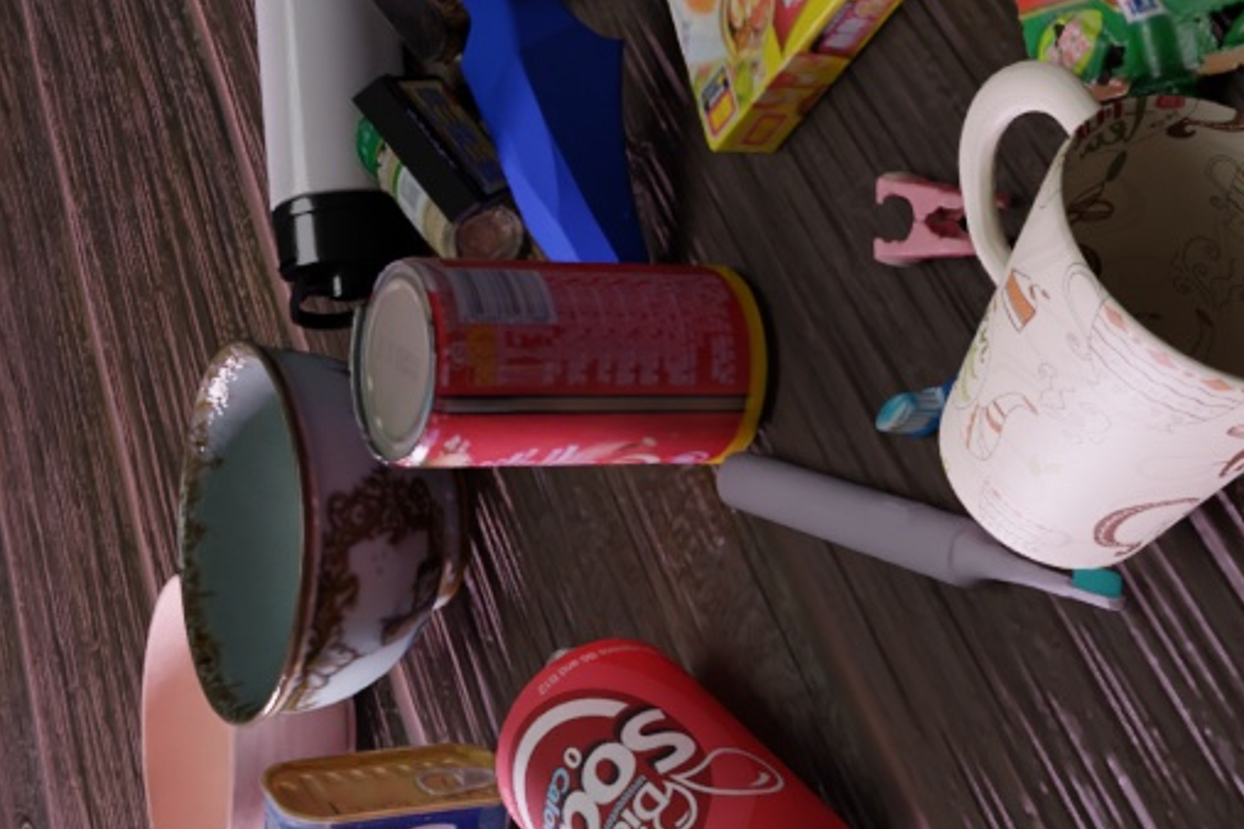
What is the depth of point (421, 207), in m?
0.92
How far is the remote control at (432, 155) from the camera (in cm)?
83.0
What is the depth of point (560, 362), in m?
0.70
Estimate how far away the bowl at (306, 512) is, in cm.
95.5
